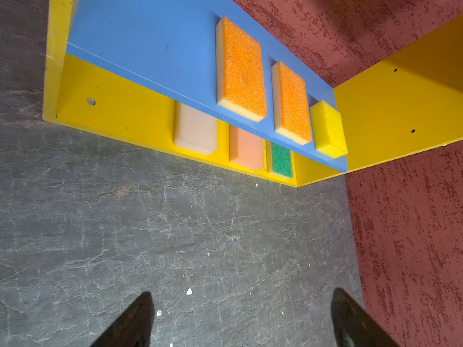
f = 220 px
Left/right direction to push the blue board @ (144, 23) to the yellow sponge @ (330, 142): right.
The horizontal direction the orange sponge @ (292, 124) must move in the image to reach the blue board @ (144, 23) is left.
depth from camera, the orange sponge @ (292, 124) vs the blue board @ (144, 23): farther
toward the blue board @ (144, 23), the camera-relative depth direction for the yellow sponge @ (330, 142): closer
